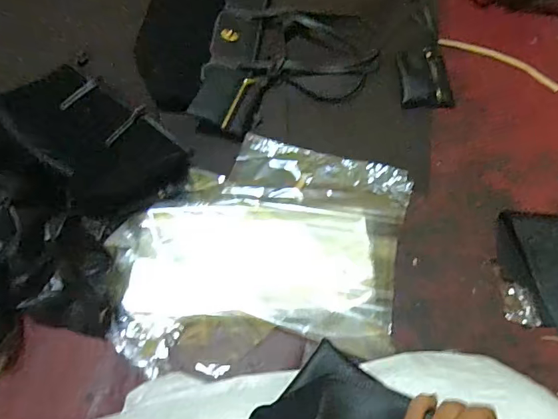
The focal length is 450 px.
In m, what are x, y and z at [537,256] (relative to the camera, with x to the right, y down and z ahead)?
(0.417, 0.076, 0.704)

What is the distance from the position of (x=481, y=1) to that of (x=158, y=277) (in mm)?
968

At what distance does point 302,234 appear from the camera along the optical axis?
28.06 inches

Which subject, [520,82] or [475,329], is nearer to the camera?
[475,329]

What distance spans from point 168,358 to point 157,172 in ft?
0.979

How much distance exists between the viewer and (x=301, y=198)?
0.781 meters

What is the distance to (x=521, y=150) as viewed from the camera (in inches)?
32.01

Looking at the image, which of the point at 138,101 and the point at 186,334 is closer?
the point at 186,334

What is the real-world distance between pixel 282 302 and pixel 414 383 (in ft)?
0.843

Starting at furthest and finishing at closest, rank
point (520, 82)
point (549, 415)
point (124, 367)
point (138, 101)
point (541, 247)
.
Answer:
point (520, 82)
point (138, 101)
point (541, 247)
point (124, 367)
point (549, 415)

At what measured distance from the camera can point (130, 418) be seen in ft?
1.570

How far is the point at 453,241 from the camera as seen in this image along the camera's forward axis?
721 millimetres

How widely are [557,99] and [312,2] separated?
21.57 inches

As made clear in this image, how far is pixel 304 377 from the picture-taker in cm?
47.2

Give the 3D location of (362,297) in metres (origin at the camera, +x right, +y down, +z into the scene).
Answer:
(0.126, 0.131, 0.671)

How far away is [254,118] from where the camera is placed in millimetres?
852

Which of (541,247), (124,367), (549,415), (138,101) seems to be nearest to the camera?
(549,415)

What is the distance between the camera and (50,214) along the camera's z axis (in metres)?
0.685

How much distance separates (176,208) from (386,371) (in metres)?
0.408

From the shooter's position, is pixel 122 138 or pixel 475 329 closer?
pixel 475 329

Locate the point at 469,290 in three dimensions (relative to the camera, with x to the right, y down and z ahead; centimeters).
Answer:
(29.8, 12.6, 68.6)

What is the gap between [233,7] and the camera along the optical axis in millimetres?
945

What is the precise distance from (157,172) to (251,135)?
0.181 metres
